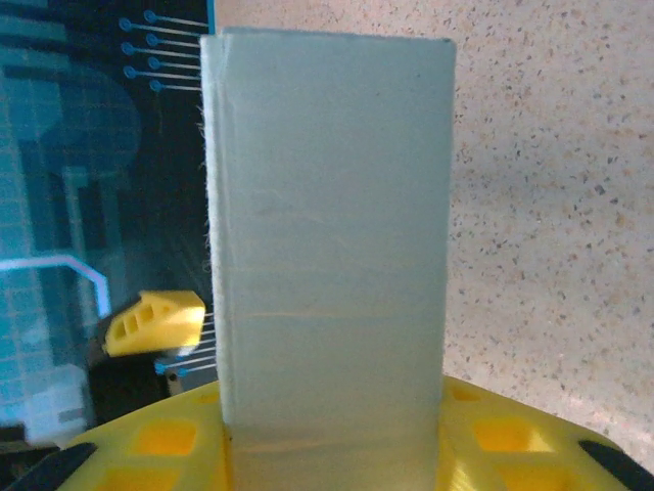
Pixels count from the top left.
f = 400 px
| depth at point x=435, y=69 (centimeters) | 6 |
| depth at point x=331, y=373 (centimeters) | 7 |
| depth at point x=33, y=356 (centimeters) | 67 |
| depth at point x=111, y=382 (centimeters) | 25 |
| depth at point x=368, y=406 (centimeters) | 7 |
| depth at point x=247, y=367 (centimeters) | 7 |
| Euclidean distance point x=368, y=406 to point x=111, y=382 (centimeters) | 23 |
